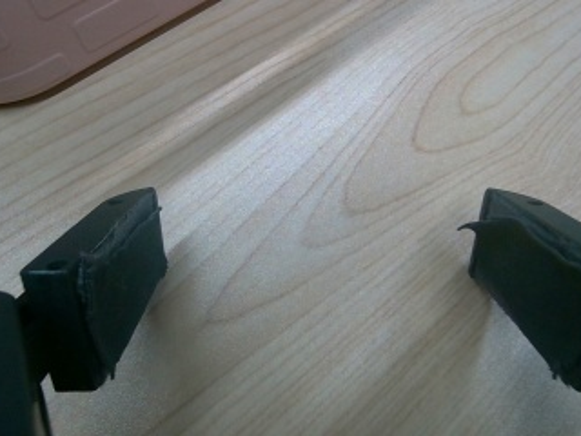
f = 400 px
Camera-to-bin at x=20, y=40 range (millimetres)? 104 millimeters.
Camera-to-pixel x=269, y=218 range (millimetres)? 107 millimeters.
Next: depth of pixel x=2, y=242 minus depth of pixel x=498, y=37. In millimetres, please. -33 millimeters.
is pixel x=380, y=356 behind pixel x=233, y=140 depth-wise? No.
